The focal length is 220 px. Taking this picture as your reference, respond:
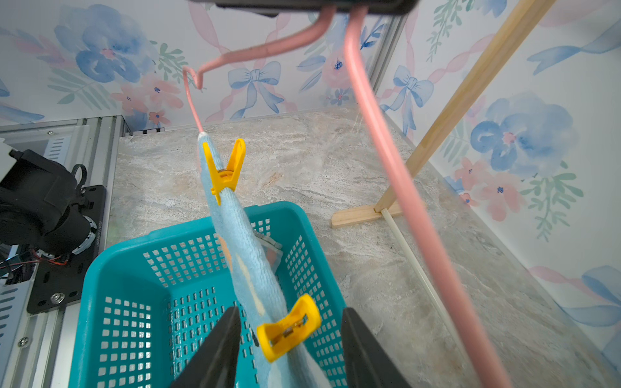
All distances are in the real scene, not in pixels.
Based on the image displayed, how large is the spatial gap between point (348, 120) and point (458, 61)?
0.27 metres

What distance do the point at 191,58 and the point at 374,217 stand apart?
20.64 inches

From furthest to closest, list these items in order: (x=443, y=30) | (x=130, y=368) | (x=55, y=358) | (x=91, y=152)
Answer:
(x=443, y=30) > (x=91, y=152) > (x=55, y=358) > (x=130, y=368)

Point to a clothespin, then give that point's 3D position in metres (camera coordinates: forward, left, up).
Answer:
[288, 331], at (0.092, 0.010, -0.054)

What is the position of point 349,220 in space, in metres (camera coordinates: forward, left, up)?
(0.438, -0.074, -0.048)

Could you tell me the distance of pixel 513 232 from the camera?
48.4 cm

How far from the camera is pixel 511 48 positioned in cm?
23.2

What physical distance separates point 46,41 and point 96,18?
0.10 meters

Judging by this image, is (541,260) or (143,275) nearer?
(143,275)

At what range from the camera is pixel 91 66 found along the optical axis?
0.42 m

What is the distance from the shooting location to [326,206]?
46.2 cm

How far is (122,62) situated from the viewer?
437 mm

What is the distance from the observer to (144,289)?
0.927ft

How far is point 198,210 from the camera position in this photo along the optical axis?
404mm

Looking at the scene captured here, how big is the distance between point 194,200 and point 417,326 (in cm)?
44.3

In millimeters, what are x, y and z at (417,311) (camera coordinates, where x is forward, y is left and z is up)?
(375, -175, -182)

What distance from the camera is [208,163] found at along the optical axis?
0.17m

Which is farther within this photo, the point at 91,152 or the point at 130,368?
the point at 91,152
